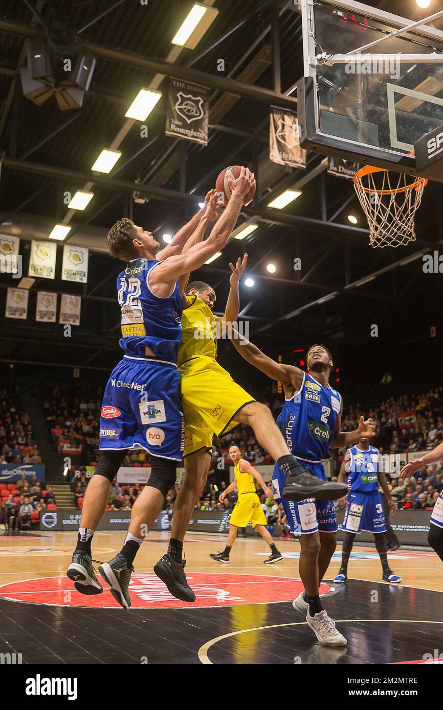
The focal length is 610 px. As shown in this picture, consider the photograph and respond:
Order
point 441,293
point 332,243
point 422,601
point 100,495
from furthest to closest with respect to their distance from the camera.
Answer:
point 441,293 > point 332,243 > point 422,601 > point 100,495

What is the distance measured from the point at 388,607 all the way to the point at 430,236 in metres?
13.1

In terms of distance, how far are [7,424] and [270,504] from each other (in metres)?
13.7

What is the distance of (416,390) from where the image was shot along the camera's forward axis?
24.1 meters

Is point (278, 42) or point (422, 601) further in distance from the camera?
point (278, 42)

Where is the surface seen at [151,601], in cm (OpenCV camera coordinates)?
(-73, 257, 635)

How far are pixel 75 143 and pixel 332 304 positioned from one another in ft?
49.8

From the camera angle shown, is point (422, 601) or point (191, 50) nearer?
point (422, 601)

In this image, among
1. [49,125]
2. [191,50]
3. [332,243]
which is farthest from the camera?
[332,243]

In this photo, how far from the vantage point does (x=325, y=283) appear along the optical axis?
2258 cm

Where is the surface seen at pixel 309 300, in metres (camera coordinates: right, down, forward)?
(3.54, -2.20, 24.59)

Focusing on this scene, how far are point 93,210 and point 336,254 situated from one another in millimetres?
8786

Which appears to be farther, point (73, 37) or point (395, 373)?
point (395, 373)

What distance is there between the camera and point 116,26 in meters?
10.9

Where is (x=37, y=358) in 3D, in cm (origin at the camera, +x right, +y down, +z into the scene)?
(-936, 19, 3097)

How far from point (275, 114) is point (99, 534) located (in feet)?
43.6

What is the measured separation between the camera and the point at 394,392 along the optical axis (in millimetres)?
25141

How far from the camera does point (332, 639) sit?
4.48 meters

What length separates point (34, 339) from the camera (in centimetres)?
2677

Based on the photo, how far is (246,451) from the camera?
27688 millimetres

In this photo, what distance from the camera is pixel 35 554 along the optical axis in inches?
466

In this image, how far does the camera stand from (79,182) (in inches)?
522
